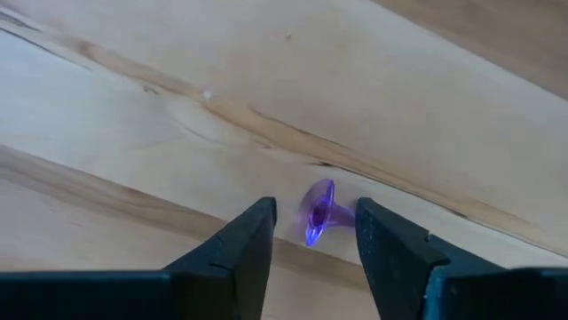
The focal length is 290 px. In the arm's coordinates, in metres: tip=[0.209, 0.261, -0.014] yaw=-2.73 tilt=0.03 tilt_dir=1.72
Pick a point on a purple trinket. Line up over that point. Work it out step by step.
Purple trinket: pixel (318, 212)
Where the gripper would land: (316, 209)
Error right in the picture: about 0.001 m
Error up in the picture: about -0.001 m
Picture right, in the arm's axes = (cos(yaw), sin(yaw)) = (cos(-2.73), sin(-2.73)) = (-0.916, -0.400)
Picture up, in the arm's axes = (-sin(yaw), cos(yaw)) = (0.400, -0.916)
Move = error right * picture right + error up * picture up = 0.001 * (-0.916, -0.400) + (-0.001) * (0.400, -0.916) = (-0.001, 0.001) m
Goal = tip + move = (0.209, 0.261) + (-0.001, 0.001) = (0.208, 0.262) m
Distance to move = sqrt((-0.001)^2 + 0.001^2) = 0.001 m
Lined up before the move (within 0.02 m)? 0.001 < 0.02, so yes
